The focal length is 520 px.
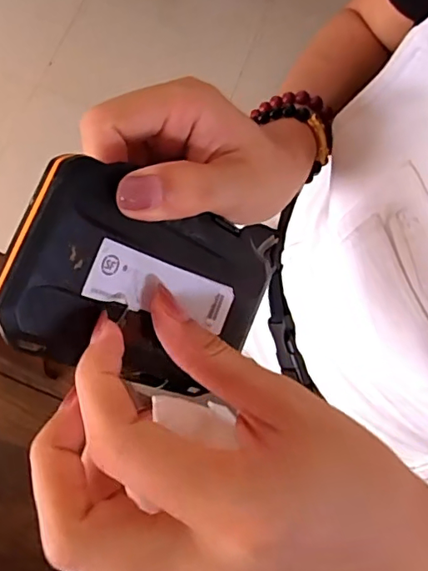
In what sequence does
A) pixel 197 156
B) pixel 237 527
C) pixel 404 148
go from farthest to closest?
1. pixel 404 148
2. pixel 197 156
3. pixel 237 527

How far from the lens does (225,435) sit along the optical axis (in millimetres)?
209

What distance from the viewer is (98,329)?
0.183 metres

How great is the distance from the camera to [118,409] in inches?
6.47

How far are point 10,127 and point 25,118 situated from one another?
5.8 centimetres

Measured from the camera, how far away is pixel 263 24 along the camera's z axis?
1751 mm

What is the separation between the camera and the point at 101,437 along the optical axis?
160 mm

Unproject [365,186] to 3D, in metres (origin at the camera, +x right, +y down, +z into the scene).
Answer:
(0.075, -0.051, 0.264)

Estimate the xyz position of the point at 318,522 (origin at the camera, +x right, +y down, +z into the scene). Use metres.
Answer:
(0.031, 0.072, 0.182)

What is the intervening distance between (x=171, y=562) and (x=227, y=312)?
0.101 metres

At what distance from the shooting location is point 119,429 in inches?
6.33

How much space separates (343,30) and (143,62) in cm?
152.5

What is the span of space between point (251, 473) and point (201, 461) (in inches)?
0.62

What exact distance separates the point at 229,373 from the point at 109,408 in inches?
2.03

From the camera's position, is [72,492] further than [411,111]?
No

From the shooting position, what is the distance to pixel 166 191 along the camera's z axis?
185 millimetres

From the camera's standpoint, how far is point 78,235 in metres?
0.176

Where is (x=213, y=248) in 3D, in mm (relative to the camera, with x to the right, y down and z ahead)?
(-1, -17, 225)

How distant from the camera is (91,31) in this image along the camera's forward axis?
1.645m

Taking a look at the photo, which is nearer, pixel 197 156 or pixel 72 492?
pixel 72 492

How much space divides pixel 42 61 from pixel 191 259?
1742 millimetres

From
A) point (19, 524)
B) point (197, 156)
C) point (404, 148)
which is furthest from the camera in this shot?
point (19, 524)

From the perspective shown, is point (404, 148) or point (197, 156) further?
point (404, 148)
